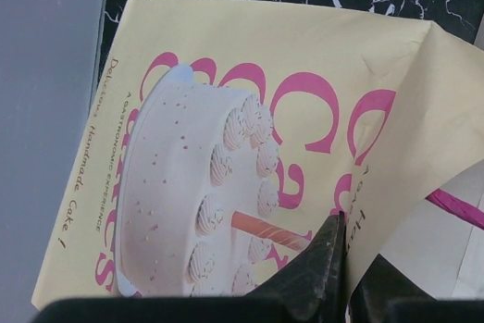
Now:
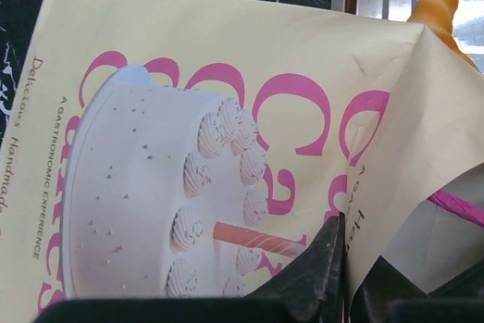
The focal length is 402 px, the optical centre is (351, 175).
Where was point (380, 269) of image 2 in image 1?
on the gripper
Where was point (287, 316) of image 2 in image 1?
on the gripper
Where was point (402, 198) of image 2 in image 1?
moved
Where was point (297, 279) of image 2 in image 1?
on the gripper
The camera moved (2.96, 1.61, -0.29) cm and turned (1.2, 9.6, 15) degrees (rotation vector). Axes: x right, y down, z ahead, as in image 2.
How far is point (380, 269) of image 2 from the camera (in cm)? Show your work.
In image 1: it moves with the camera, so can't triangulate
Depth by eye: about 9.5 cm
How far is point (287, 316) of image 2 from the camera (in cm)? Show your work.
In image 1: it moves with the camera, so can't triangulate
Depth by eye: about 3.9 cm
